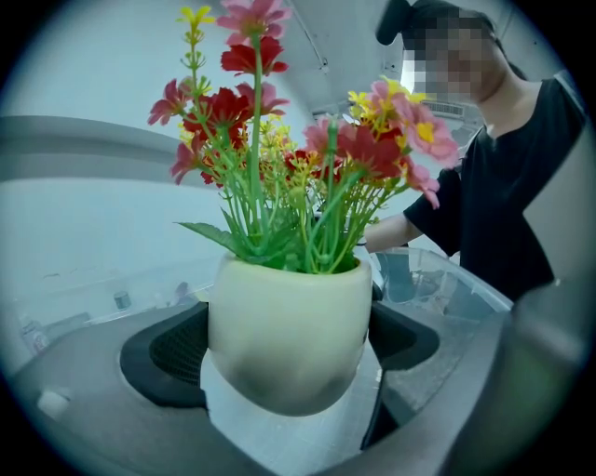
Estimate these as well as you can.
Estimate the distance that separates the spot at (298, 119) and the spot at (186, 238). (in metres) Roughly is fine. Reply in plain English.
The Euclidean distance from the spot at (298, 119) to the spot at (186, 238) measures 1.80 metres.
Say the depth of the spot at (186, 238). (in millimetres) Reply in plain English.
Along the camera's viewing axis, the spot at (186, 238) is 630 millimetres out.
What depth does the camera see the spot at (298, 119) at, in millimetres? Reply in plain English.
Seen from the camera, the spot at (298, 119) lies at a depth of 1462 millimetres.
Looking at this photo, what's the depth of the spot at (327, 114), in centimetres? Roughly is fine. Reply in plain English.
The z-distance from the camera to the spot at (327, 114) is 202 centimetres.
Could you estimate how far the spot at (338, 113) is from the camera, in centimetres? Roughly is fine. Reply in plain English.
The distance between the lens and the spot at (338, 113) is 192 centimetres.
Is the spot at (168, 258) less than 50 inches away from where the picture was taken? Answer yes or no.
yes
